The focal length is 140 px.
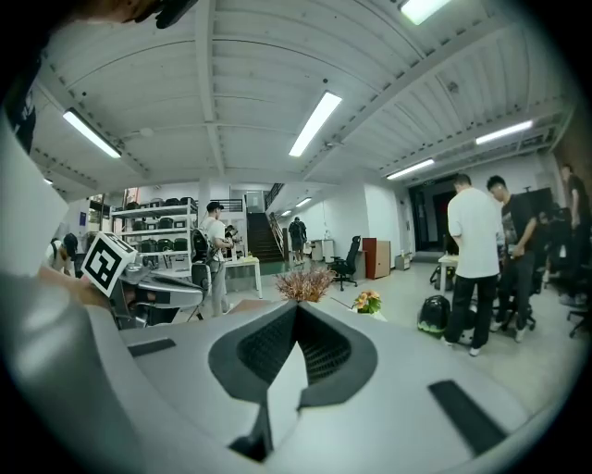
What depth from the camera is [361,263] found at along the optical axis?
119.90 inches

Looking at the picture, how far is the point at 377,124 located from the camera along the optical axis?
171.7 centimetres

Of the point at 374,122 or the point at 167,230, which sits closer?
the point at 374,122

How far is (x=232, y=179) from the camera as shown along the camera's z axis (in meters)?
2.884

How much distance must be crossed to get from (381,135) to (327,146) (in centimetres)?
111.7

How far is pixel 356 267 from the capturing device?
9.847 ft

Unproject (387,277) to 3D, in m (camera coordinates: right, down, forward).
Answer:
(2.073, 1.025, 2.865)

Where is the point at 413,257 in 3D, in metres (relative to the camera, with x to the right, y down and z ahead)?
(3.757, 0.801, 3.789)

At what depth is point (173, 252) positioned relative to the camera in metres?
1.991

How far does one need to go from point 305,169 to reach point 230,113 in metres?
2.111

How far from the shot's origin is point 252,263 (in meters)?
2.485

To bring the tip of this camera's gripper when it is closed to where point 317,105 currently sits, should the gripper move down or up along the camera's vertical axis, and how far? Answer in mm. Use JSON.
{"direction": "up", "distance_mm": 1349}

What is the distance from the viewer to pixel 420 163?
210.8 cm

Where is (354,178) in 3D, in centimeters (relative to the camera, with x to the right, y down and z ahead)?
(147.4, -144.1, 336.5)

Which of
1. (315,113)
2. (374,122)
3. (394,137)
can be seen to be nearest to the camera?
(315,113)

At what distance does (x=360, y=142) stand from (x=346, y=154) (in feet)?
1.451

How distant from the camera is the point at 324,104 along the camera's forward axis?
3.579ft

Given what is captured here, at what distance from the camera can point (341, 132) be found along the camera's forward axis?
193.0cm

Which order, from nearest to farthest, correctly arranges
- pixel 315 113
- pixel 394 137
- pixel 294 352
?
pixel 294 352 → pixel 315 113 → pixel 394 137

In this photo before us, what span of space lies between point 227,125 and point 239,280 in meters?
2.984

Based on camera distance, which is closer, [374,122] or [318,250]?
[374,122]

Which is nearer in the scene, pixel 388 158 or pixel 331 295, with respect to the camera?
pixel 331 295

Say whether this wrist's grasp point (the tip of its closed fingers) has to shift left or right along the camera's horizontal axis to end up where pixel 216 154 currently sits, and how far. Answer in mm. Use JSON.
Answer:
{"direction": "left", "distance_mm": 1416}

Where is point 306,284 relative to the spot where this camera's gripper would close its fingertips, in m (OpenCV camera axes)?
(0.037, 0.131, 0.376)

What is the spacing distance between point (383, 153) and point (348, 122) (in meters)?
1.320

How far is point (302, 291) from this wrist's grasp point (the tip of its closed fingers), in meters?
0.393

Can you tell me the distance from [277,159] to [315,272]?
9.438ft
